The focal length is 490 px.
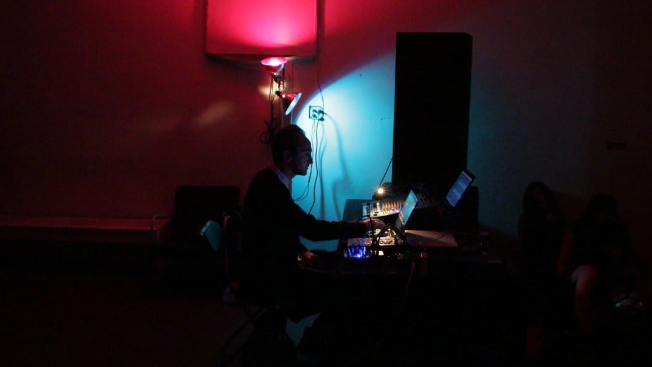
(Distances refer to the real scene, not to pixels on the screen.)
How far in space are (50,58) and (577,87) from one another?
14.4 feet

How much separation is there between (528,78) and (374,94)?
46.3 inches

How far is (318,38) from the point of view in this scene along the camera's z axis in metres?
4.02

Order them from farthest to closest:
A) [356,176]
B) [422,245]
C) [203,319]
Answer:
1. [356,176]
2. [203,319]
3. [422,245]

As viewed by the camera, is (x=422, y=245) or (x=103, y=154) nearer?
(x=422, y=245)

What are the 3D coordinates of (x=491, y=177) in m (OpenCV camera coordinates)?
(1.29, -0.05, 3.81)

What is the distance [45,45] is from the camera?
4318mm

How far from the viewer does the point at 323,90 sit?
4.06m

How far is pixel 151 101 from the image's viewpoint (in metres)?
4.27

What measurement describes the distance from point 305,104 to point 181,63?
1.13 m

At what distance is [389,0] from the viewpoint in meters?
3.86

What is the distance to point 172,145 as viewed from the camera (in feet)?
14.1

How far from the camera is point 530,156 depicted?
3.74 m

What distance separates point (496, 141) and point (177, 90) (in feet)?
8.84

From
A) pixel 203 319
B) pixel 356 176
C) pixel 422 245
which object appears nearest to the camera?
pixel 422 245

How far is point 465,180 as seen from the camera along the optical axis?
2374 mm

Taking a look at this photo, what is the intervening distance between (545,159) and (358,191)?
1479 millimetres

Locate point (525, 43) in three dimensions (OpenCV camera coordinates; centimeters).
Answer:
(151, -106, 368)

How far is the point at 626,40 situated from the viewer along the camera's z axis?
3545 millimetres

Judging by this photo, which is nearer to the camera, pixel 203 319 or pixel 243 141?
pixel 203 319

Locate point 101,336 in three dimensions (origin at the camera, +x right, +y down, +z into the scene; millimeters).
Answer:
(-1354, 926, 2955)

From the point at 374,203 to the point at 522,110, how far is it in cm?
164

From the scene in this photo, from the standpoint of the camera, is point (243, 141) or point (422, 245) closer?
point (422, 245)
